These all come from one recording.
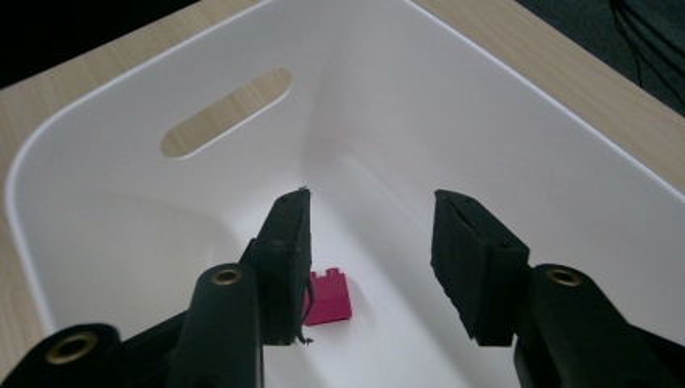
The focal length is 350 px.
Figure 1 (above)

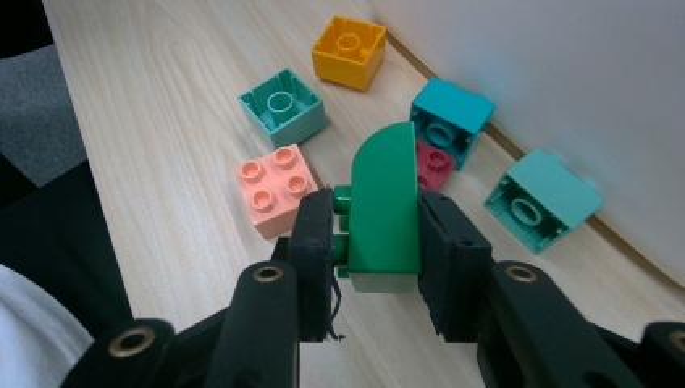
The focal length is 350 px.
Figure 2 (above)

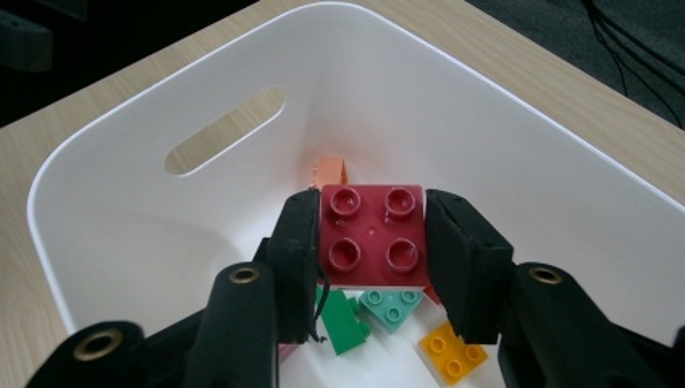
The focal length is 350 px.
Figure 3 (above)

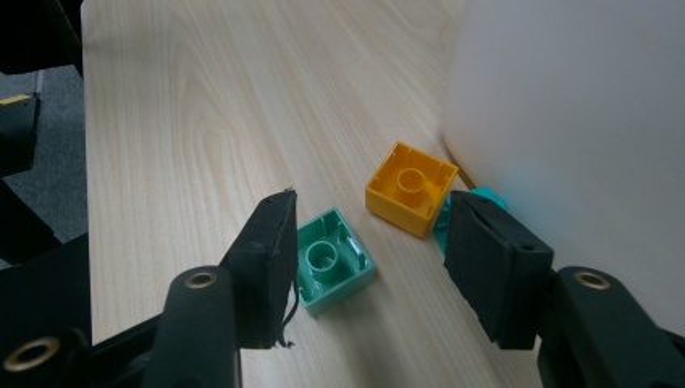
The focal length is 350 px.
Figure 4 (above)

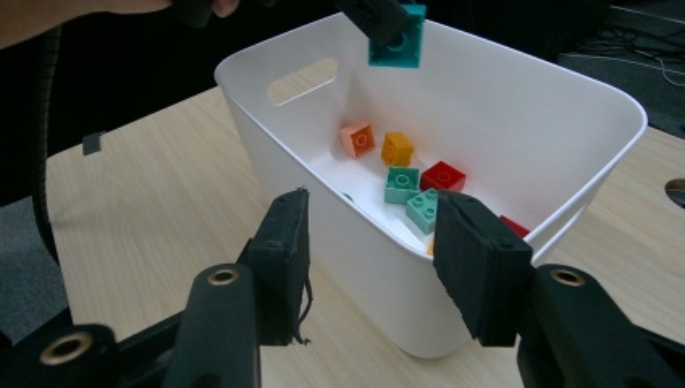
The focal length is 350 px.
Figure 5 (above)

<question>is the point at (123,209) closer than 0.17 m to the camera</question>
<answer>No.</answer>
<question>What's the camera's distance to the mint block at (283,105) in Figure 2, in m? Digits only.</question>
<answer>0.18</answer>
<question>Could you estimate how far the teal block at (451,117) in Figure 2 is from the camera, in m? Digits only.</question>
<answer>0.15</answer>
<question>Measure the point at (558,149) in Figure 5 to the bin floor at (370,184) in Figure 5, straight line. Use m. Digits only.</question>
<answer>0.17</answer>
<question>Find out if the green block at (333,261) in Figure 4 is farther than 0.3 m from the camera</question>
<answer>No.</answer>
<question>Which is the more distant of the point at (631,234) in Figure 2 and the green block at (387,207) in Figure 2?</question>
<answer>point at (631,234) in Figure 2</answer>
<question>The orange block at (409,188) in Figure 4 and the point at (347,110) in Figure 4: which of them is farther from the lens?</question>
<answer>point at (347,110) in Figure 4</answer>
